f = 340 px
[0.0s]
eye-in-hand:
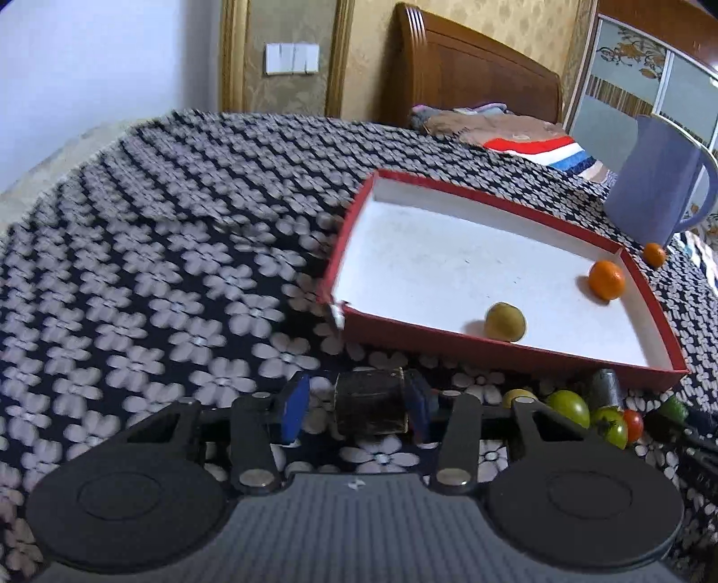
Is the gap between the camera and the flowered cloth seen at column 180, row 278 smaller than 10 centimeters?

no

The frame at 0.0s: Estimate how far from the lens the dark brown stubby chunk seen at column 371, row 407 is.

Maybe 13.7 centimeters.

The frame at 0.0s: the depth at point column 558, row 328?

The camera is 24.2 centimeters from point column 558, row 328.

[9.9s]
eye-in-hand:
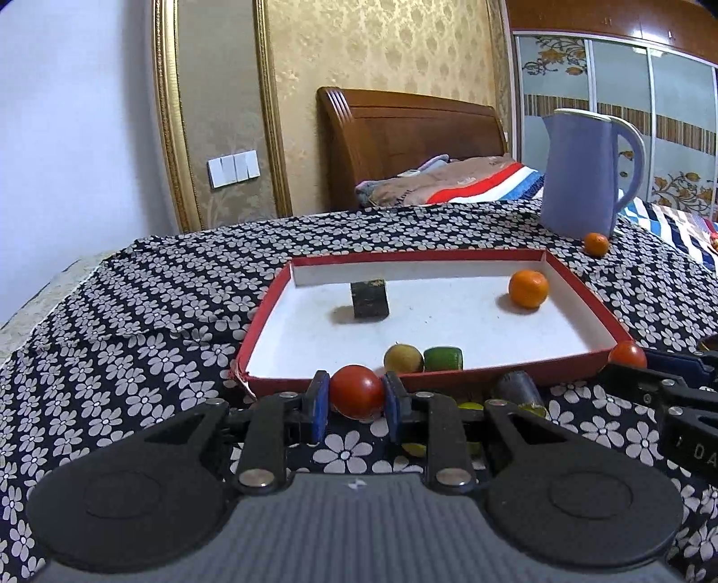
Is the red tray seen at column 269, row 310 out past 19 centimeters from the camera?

yes

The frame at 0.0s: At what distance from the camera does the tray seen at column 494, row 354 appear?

About 19.1 centimeters from the camera.

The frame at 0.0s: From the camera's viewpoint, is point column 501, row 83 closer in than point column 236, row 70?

no

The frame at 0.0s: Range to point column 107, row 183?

Its depth is about 33.2 centimeters.

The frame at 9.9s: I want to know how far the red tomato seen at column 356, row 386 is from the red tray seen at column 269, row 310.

About 19.8 centimeters, straight-line.

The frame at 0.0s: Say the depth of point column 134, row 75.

About 58.2 centimeters.

